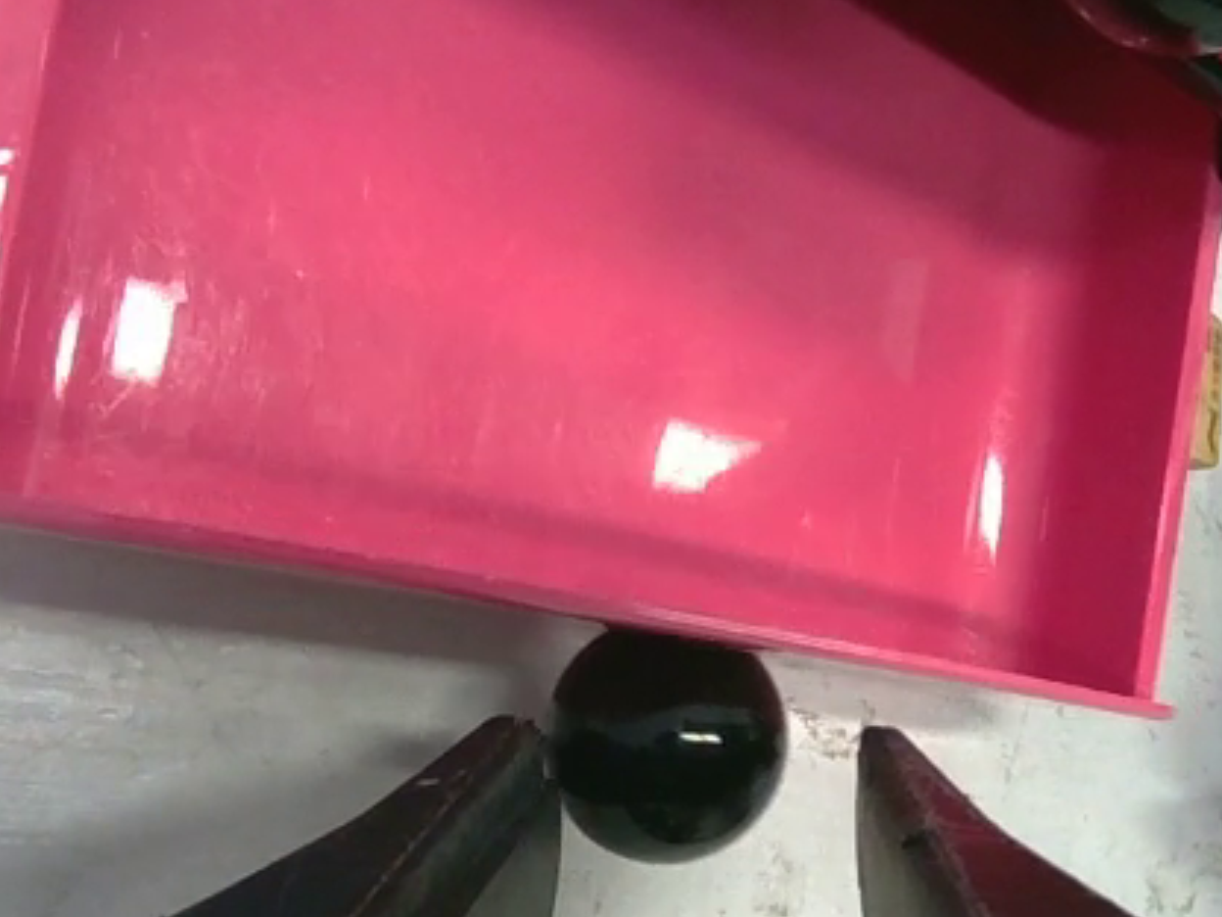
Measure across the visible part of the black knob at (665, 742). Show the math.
Actual span ≈ 2.7 cm
Endpoints: (646, 858), (683, 638)
Apparent span = sqrt((683 - 646)^2 + (858 - 638)^2) = 223 px
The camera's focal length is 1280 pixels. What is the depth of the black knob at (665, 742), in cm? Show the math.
Depth = focal length * actual span / apparent span = 1280 * 2.7 / 223 = 15.5 cm
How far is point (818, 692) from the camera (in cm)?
21.0
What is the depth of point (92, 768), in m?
0.141
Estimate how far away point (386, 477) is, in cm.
15.6
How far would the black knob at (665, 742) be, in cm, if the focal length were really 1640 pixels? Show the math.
Depth = focal length * actual span / apparent span = 1640 * 2.7 / 223 = 19.9 cm
